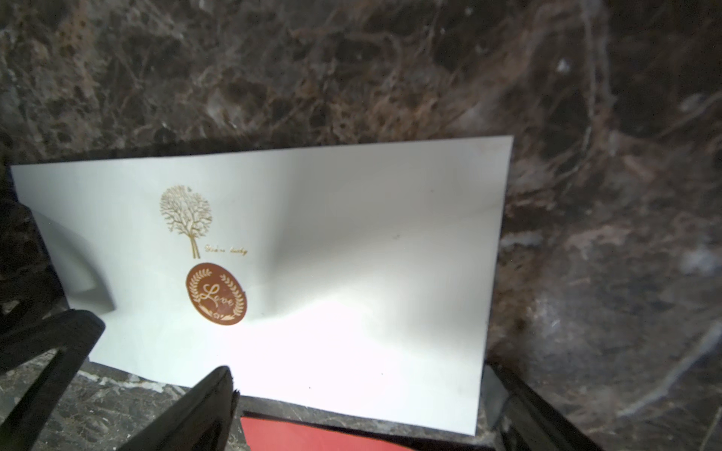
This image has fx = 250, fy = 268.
To reach the cream envelope @ (x=302, y=267), the hand has to go left.
In the end effector frame, the vertical misalignment between the approach axis and the cream envelope @ (x=302, y=267) is 31 millimeters up.
In the gripper's forward direction, the gap from the tips to the cream envelope @ (x=302, y=267) measures 21 millimeters.
